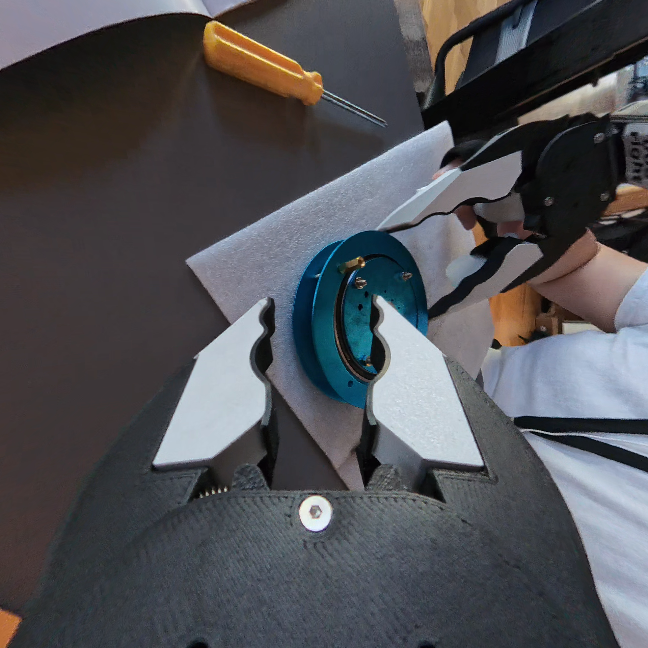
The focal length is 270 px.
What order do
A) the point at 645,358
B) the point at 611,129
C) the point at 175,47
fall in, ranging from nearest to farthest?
the point at 175,47 → the point at 611,129 → the point at 645,358

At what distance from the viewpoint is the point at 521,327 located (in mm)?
2772

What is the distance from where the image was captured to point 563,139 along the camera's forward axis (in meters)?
0.174

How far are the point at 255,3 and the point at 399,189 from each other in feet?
0.488

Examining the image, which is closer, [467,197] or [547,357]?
[467,197]

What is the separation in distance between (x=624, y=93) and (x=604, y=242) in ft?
13.932

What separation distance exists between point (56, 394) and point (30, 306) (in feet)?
0.115

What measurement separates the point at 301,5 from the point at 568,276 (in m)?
0.445

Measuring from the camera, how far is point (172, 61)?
0.129 m

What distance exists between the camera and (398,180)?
0.236 m

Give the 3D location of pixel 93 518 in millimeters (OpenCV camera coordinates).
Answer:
(-45, 38, 53)

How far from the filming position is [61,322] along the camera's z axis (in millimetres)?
107

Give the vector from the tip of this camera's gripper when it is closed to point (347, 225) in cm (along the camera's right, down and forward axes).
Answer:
(1.8, -5.8, 4.8)

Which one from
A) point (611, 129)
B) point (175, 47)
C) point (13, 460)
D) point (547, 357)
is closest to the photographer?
point (13, 460)

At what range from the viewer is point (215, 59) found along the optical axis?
5.25 inches

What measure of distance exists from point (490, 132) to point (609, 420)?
1049 mm

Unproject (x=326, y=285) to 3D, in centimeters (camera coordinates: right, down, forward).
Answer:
(0.1, -2.2, 15.4)

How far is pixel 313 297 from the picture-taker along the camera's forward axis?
163mm

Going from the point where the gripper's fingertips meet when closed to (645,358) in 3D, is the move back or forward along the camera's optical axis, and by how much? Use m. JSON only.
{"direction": "forward", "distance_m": 0.147}

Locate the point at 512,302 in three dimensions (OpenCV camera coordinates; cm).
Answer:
(177.0, -19.8, 255.3)

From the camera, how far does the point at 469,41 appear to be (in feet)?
5.816

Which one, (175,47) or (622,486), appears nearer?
(175,47)

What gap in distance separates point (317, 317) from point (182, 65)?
0.458 ft

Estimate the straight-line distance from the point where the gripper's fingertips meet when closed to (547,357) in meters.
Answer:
0.372

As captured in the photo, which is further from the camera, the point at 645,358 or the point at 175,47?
the point at 645,358

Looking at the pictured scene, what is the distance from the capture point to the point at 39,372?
10.4 centimetres

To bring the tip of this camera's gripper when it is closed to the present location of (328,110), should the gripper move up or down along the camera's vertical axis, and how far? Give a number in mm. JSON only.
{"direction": "up", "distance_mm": 135}
